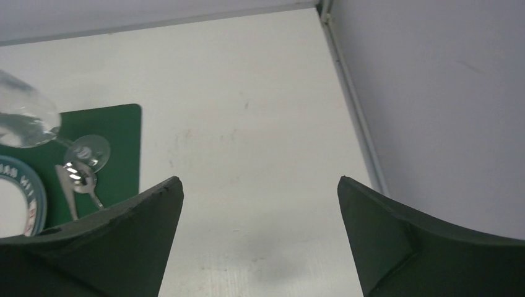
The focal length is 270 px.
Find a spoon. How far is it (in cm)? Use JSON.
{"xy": [82, 177], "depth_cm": 39.6}
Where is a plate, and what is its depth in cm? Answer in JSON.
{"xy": [22, 197], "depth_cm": 37.6}
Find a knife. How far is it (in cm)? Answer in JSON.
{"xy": [62, 174], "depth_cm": 40.1}
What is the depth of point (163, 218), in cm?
12.0
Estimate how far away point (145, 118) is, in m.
0.44
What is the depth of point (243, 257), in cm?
35.5
